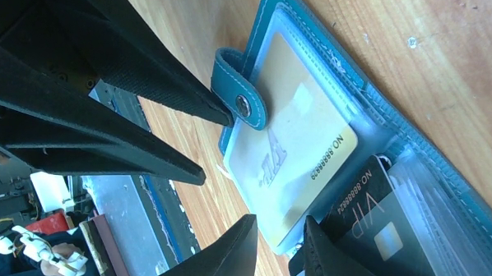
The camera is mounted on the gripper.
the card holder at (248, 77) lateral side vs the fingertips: left
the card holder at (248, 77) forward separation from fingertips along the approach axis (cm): 4.9
